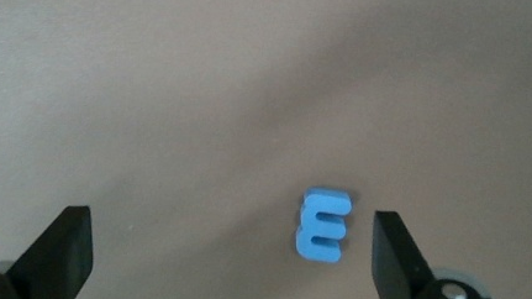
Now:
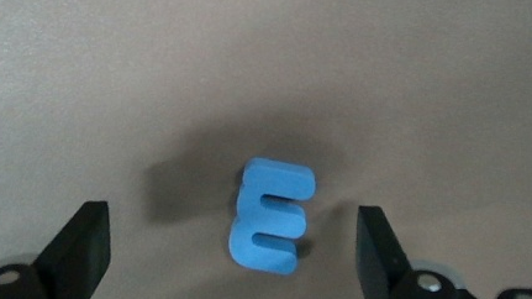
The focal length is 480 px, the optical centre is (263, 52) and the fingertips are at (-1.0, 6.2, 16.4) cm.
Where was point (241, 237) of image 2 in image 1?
[304, 240]
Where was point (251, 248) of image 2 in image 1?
[310, 247]
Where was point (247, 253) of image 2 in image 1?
[308, 250]
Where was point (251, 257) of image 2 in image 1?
[310, 252]
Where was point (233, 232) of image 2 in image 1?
[298, 237]
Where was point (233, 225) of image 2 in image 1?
[298, 232]
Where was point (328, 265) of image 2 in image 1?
[362, 255]
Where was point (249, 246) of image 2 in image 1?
[309, 245]
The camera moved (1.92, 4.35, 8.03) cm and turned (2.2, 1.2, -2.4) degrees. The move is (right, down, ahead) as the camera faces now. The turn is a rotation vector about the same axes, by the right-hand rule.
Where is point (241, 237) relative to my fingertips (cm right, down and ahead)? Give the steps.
Match in image 1: (304, 240)
Lens distortion: small
Without the rotation = (304, 240) rotated by (-2.2, -1.2, 2.4) degrees = (286, 263)
Parallax in x = 286 - 241 = 45 px
Pixels from centre = 286 - 263 = 23 px
Depth = (focal length * move right - pixels from centre * move ahead) / parallax = (480 * 1.92 - 23 * 8.03) / 45 = (921.6 - 184.69) / 45 = 736.91 / 45 = 16.4 cm
Right of the camera = (x - centre x) * depth / focal length = (241 - 263) * 16.4 / 480 = -0.8 cm
Down from the camera = (y - centre y) * depth / focal length = (237 - 52) * 16.4 / 480 = 6.3 cm
Offset = (right, down, depth) - fingertips = (-0.8, 6.3, 16.4) - (-1.0, 6.2, 16.4) = (0.2, 0.1, 0.0) cm
Between the fingers? yes
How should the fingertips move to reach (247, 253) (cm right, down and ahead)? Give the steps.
Match in image 1: (308, 250)
Lens distortion: small
Without the rotation = (308, 250) rotated by (-2.2, -1.2, 2.4) degrees = (290, 273)
Parallax in x = 290 - 247 = 43 px
Pixels from centre = 290 - 263 = 27 px
Depth = (focal length * move right - pixels from centre * move ahead) / parallax = (480 * 1.92 - 27 * 8.03) / 43 = (921.6 - 216.81) / 43 = 704.79 / 43 = 16.4 cm
Right of the camera = (x - centre x) * depth / focal length = (247 - 263) * 16.4 / 480 = -0.5 cm
Down from the camera = (y - centre y) * depth / focal length = (253 - 52) * 16.4 / 480 = 6.9 cm
Offset = (right, down, depth) - fingertips = (-0.5, 6.9, 16.4) - (-1.0, 6.2, 16.4) = (0.5, 0.7, 0.0) cm
Between the fingers? yes
